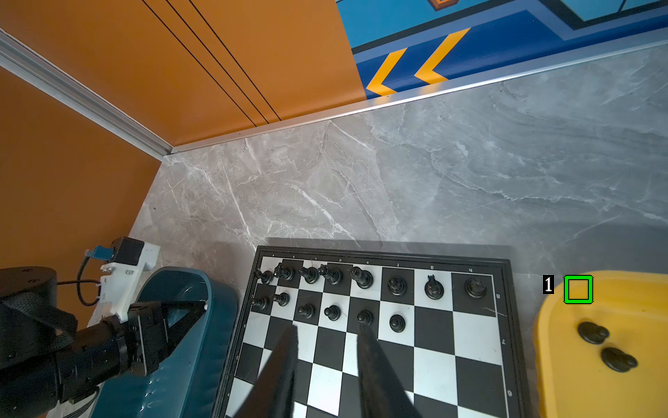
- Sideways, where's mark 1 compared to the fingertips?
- 7.6 inches right.
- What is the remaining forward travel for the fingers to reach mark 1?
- 2.6 inches.
